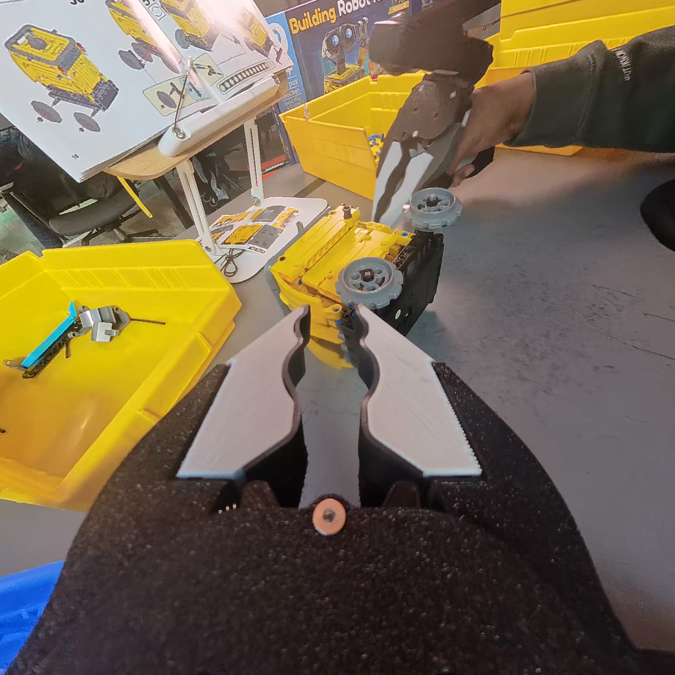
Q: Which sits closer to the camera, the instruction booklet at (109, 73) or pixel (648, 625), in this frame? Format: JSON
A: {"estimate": "pixel (648, 625)"}
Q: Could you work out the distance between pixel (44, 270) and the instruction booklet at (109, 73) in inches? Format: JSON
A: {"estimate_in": 10.3}
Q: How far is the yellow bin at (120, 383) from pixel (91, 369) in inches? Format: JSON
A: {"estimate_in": 2.4}
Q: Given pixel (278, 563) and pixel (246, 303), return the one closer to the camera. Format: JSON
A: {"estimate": "pixel (278, 563)"}
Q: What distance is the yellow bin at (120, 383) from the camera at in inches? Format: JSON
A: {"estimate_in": 11.8}
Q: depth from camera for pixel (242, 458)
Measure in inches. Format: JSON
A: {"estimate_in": 2.6}
